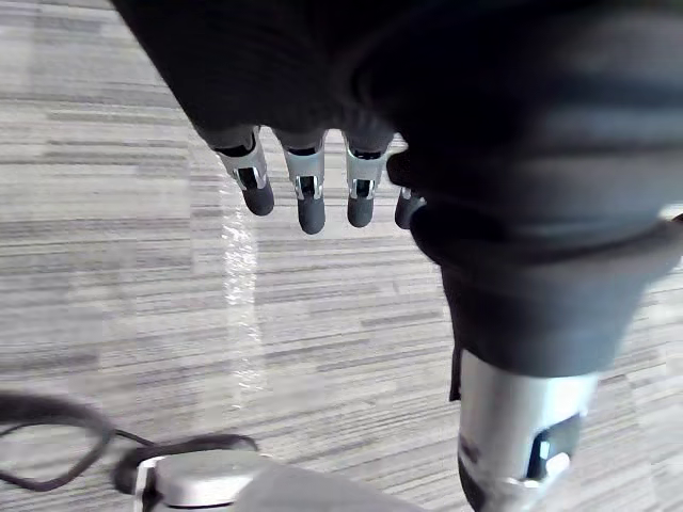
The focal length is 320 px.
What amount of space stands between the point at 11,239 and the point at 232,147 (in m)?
0.628

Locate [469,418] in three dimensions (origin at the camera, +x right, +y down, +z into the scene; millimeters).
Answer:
(36, 46, 98)

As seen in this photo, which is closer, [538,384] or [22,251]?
[538,384]

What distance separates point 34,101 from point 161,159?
0.228 m

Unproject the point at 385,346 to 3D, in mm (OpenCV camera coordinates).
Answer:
(72, 159, 655)

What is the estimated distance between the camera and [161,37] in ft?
0.231

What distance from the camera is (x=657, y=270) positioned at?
67mm

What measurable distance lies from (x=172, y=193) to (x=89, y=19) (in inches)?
14.51

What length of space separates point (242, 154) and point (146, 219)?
534 millimetres

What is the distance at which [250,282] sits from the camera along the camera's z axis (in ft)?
1.960

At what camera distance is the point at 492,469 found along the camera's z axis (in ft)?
0.330

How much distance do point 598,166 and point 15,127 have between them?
2.662 feet

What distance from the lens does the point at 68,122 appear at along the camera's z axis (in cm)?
55.6

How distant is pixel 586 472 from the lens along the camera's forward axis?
2.556 ft

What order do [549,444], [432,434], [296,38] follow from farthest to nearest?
[432,434] → [549,444] → [296,38]

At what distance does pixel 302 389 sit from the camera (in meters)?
0.596

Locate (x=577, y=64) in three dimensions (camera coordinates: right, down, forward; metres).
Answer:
(0.033, -0.030, 0.047)

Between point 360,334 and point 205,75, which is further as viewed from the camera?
point 360,334

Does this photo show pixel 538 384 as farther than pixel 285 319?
No

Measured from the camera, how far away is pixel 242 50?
0.228 ft

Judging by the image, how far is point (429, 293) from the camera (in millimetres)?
698

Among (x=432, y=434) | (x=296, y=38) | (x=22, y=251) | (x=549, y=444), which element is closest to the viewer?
(x=296, y=38)

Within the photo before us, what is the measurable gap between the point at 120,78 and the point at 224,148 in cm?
66.3
